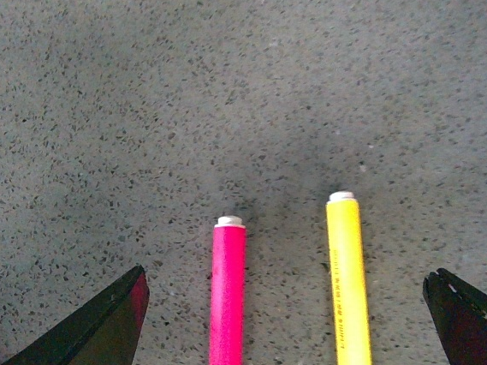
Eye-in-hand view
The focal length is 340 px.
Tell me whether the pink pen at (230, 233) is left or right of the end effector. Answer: left
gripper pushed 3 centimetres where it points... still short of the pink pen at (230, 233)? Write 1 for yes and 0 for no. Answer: 1
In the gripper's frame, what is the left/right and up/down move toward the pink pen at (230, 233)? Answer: 1.9 centimetres left, 2.5 centimetres down
